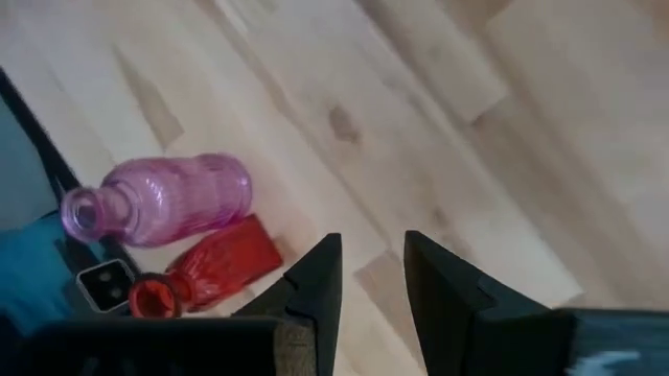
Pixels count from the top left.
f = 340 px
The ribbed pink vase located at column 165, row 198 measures 2.2 in across.
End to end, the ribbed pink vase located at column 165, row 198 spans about 5.2 in.
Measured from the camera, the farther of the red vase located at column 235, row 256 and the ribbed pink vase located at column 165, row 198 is the red vase.
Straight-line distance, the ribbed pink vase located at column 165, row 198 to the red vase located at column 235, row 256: 2.6 in.
